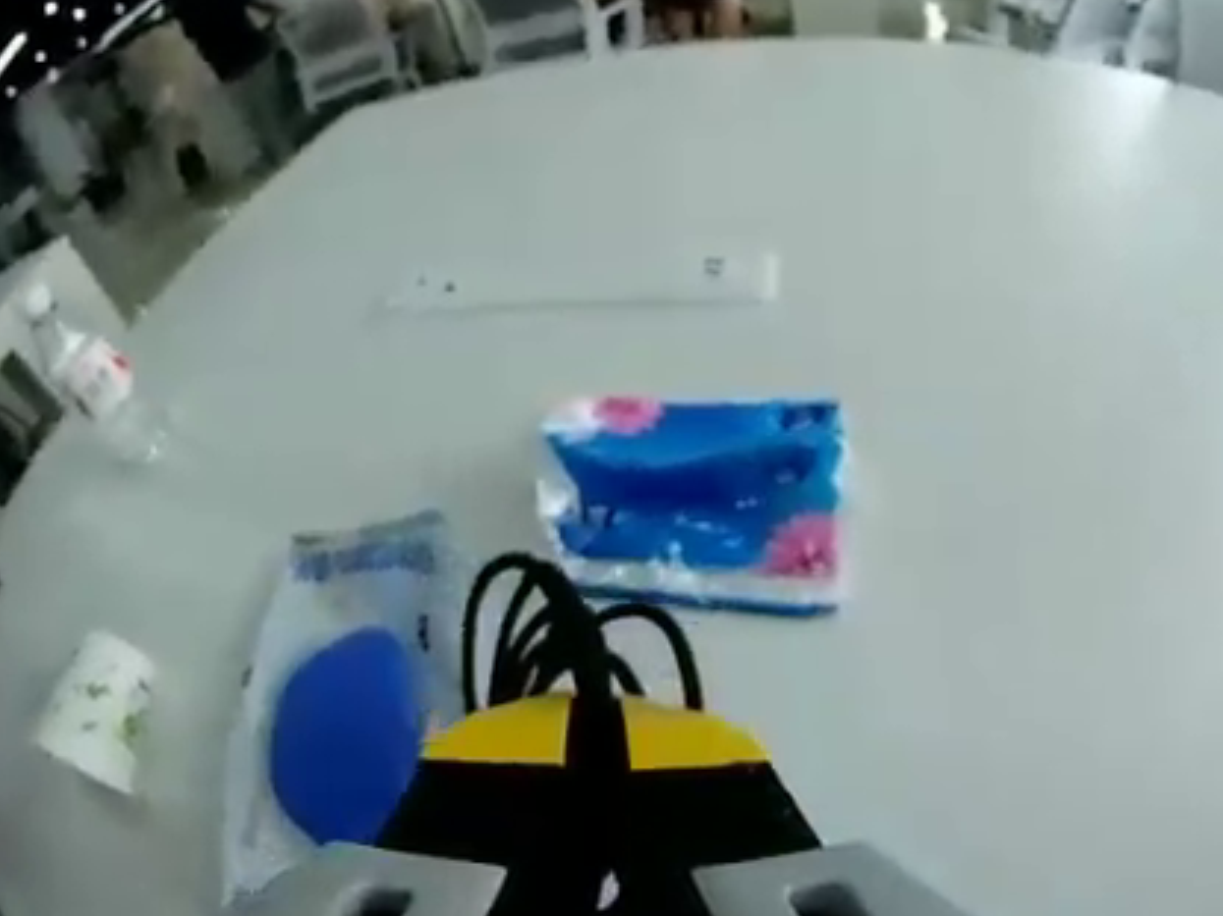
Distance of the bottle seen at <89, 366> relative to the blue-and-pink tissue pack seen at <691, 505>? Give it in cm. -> 42.9 centimeters
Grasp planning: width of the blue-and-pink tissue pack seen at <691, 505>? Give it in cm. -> 12.9 centimeters
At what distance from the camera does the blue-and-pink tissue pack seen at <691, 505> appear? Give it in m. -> 0.266 meters
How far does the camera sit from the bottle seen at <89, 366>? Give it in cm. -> 34.9 centimeters
